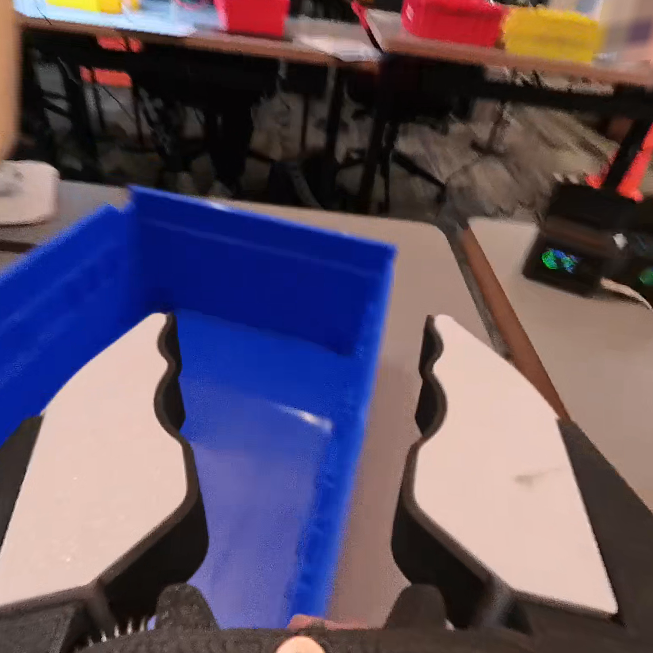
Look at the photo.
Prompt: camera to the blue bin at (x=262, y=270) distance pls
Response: Approximately 36.9 centimetres

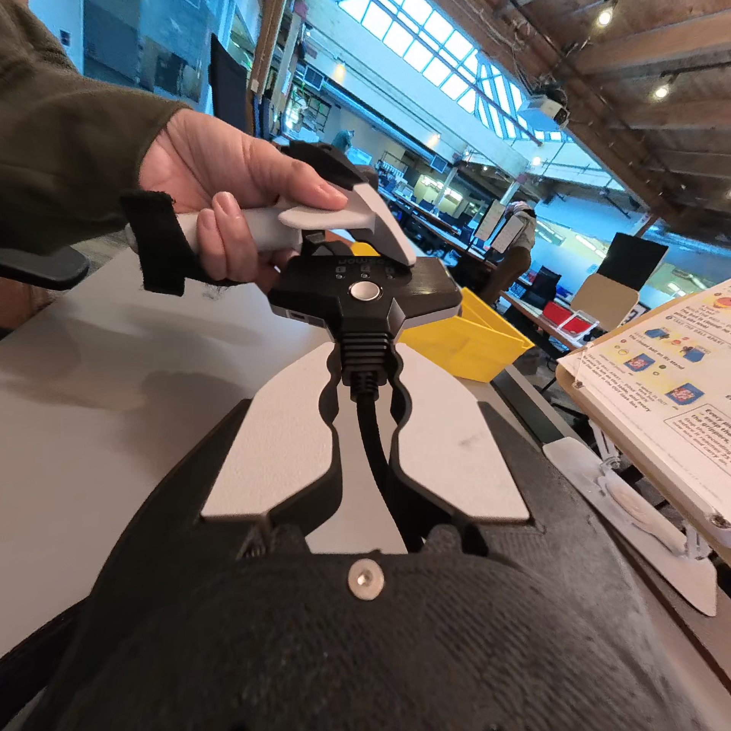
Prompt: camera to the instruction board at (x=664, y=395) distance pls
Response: Approximately 36.4 centimetres

